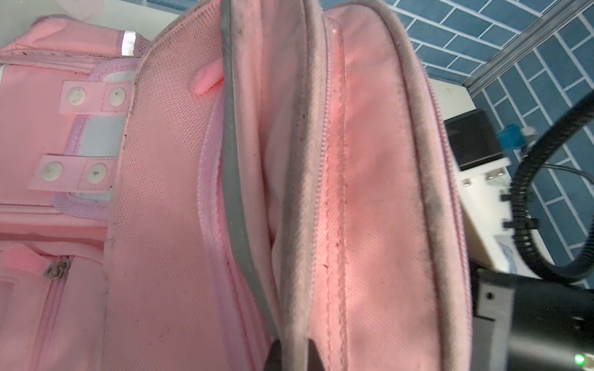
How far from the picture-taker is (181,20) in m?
0.163

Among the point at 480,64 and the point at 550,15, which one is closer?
the point at 550,15

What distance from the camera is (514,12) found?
0.592 meters

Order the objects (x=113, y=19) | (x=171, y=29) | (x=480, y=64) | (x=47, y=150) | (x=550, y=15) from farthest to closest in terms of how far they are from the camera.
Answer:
1. (x=480, y=64)
2. (x=550, y=15)
3. (x=113, y=19)
4. (x=47, y=150)
5. (x=171, y=29)

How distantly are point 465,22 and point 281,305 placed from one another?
0.701m

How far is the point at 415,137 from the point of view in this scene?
0.092 metres

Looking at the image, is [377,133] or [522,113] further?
[522,113]

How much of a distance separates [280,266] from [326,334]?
1.11 inches

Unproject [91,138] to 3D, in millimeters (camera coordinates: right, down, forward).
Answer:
(-180, -38, 244)

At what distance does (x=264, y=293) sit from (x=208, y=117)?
0.311 ft

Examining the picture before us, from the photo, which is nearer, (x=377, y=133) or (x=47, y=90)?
(x=377, y=133)

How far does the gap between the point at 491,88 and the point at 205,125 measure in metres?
0.814

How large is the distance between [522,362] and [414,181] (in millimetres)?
107

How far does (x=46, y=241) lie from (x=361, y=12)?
26.7 centimetres

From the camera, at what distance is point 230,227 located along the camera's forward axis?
0.115 meters

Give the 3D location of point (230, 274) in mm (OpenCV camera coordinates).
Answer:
(-31, 39, 132)

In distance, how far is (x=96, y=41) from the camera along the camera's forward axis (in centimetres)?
28.4

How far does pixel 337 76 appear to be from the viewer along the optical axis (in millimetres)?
106

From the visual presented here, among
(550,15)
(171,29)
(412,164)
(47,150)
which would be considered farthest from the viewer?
(550,15)

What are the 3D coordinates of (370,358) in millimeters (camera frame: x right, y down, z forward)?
(25, 54, 96)

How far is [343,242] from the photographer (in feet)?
0.326

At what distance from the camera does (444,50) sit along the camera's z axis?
0.645 meters

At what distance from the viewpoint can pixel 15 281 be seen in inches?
7.68
